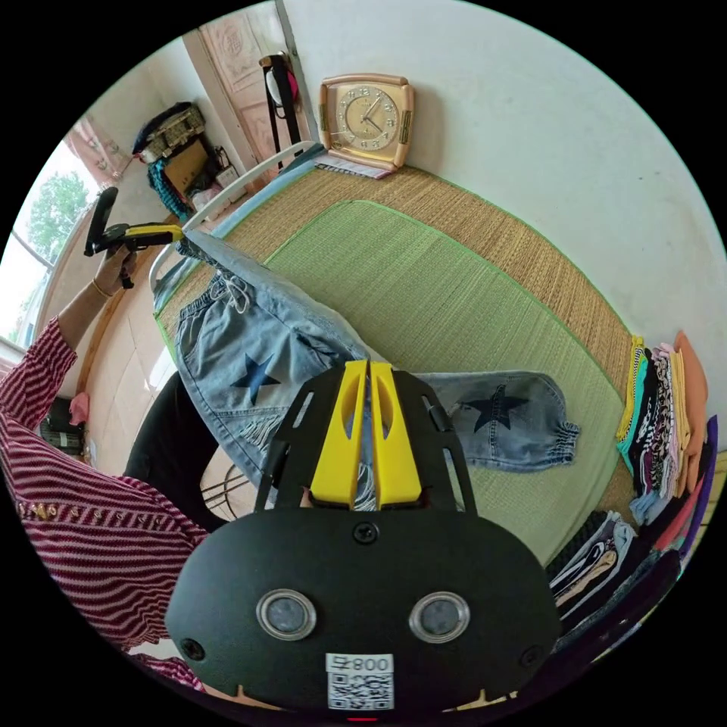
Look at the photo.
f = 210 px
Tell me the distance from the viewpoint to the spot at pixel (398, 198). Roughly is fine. 555 mm.
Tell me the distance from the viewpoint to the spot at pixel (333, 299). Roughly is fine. 486 mm.
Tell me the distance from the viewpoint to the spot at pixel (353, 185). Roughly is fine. 583 mm.
